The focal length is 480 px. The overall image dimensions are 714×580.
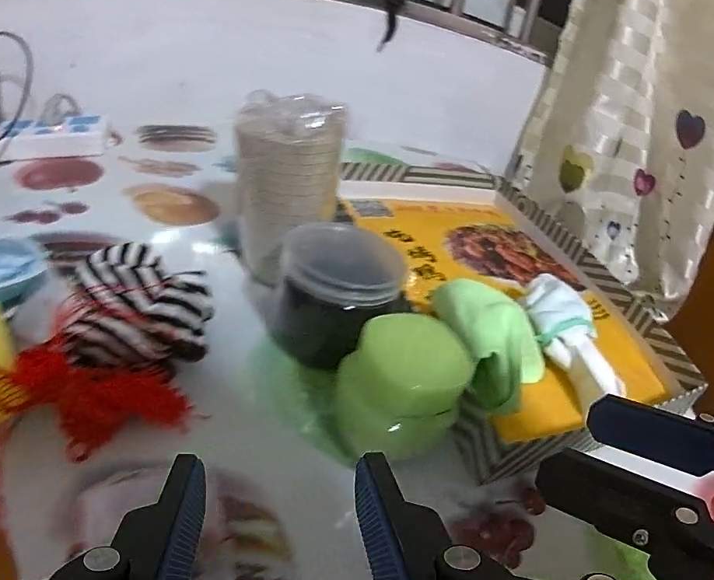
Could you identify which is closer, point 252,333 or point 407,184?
point 252,333

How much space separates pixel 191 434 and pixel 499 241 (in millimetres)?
354

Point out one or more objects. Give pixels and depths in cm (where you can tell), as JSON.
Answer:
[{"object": "red tassel", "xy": [108, 395], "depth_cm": 18.3}, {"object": "sock", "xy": [573, 341], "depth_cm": 30.0}, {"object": "tall clear container", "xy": [291, 189]}, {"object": "dark lidded tub", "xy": [337, 302], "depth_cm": 24.2}, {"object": "green jar", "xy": [404, 387], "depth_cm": 19.2}, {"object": "striped black-and-white cloth", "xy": [143, 313], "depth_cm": 21.3}]

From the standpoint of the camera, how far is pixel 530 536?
0.212 meters

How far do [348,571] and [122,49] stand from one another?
1.989 ft

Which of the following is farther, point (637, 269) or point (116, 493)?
point (637, 269)

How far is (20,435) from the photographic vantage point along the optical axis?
17.6 centimetres

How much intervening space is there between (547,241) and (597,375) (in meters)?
0.225

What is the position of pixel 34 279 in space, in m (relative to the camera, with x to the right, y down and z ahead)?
(-0.149, -0.009, 0.187)

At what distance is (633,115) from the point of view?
0.687m

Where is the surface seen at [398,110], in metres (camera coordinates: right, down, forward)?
(0.068, -0.268, 0.681)

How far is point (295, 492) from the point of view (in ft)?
0.658

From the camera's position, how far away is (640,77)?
62.7 cm

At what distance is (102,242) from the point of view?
12.44 inches

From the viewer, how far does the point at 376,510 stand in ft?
0.314

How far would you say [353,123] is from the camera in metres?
0.672

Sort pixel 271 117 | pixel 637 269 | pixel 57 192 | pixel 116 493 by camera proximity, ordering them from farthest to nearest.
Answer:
pixel 637 269 > pixel 57 192 > pixel 271 117 > pixel 116 493

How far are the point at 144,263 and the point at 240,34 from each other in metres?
0.445
